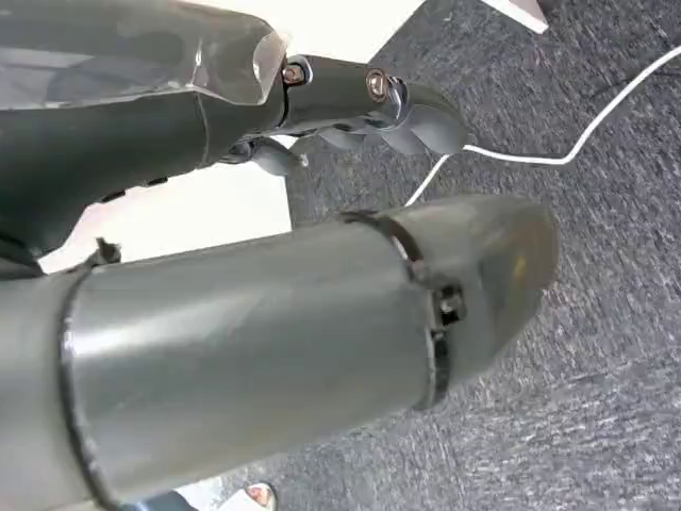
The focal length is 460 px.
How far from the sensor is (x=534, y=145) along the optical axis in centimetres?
68.9

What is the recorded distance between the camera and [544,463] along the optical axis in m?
0.617

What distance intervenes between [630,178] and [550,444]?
1.195 ft

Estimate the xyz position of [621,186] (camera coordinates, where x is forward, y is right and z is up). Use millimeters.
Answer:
(581, 360, 88)

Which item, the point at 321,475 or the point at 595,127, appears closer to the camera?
the point at 595,127

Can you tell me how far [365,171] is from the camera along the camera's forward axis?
3.307ft

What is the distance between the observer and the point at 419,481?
2.571 feet

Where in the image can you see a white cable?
(632,85)

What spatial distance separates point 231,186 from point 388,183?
0.466 metres

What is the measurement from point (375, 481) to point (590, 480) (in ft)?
1.358

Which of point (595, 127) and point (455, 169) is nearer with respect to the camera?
point (595, 127)

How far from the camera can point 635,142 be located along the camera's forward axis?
22.67 inches

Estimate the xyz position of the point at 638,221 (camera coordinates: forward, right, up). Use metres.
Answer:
(0.561, 0.369, 0.041)

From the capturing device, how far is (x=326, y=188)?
1.127 metres

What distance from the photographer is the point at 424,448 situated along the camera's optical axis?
0.782m

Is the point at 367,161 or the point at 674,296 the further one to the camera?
the point at 367,161

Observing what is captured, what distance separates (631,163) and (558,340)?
247 mm

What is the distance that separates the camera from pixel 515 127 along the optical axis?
2.364 ft
